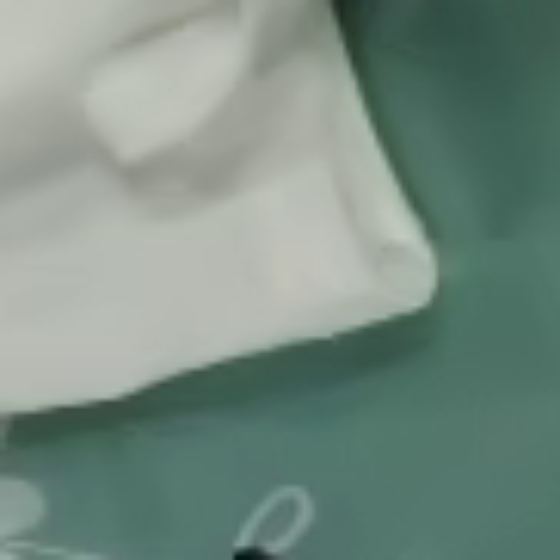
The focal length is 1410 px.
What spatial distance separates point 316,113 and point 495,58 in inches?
1.22

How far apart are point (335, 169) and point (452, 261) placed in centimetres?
2.4

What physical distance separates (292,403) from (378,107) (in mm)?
58

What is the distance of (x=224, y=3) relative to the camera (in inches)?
9.38

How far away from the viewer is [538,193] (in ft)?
0.736

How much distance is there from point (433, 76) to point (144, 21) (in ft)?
0.174

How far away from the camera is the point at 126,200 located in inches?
10.29

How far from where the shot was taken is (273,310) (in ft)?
0.831

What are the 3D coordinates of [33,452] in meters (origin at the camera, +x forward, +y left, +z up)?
(0.294, 0.052, -0.037)

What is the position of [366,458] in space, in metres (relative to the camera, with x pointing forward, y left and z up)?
(0.255, -0.015, -0.032)

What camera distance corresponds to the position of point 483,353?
0.778ft

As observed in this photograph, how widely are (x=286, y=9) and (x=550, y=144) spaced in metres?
0.047

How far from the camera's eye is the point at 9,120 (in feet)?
0.879

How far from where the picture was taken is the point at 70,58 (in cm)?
25.7

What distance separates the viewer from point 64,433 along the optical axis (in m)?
0.288

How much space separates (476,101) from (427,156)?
12mm

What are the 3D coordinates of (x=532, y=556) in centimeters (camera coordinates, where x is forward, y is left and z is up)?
(24.5, -4.2, -4.6)

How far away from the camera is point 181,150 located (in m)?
0.252

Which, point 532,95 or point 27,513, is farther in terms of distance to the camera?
point 27,513
